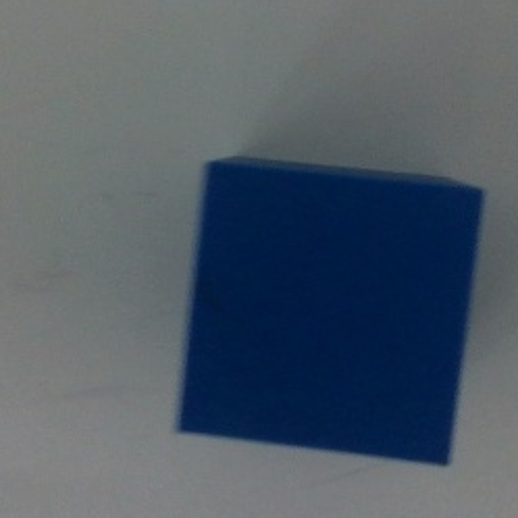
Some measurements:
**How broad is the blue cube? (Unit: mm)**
47 mm

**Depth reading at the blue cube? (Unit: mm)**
161 mm

